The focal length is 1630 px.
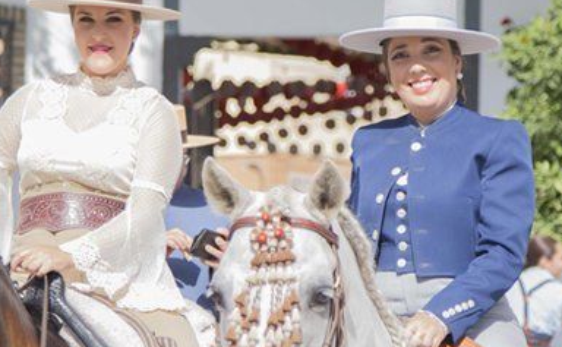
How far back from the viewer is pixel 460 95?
5151mm

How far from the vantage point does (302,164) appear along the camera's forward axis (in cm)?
1785

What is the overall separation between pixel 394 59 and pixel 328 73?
62.4ft

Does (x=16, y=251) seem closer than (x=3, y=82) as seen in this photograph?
Yes

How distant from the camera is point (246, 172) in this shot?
672 inches

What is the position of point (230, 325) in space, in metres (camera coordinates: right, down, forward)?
(-0.11, 0.34, 3.68)

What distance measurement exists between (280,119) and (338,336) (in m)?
12.9

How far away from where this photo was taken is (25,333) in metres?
4.89

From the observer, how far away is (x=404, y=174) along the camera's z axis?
15.6 ft

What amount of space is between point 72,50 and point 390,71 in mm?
10437

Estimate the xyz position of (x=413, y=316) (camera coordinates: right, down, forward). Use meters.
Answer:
(0.36, 0.39, 4.47)

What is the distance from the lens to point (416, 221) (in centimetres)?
471

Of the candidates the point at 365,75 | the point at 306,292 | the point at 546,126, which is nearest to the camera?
the point at 306,292

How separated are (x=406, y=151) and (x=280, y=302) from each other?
1.23 m

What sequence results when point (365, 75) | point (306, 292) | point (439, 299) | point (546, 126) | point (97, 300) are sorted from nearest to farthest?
point (306, 292) → point (439, 299) → point (97, 300) → point (546, 126) → point (365, 75)

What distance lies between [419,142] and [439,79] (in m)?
0.21

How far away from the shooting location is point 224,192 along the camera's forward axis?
157 inches

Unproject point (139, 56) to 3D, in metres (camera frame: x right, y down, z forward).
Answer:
(-1.32, -1.10, 15.41)

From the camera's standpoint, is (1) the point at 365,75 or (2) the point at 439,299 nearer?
(2) the point at 439,299

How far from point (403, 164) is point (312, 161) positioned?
12608 millimetres

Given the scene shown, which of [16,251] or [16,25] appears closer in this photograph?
[16,251]

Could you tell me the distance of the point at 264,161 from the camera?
17.5 metres

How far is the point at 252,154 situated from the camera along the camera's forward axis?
58.2 ft
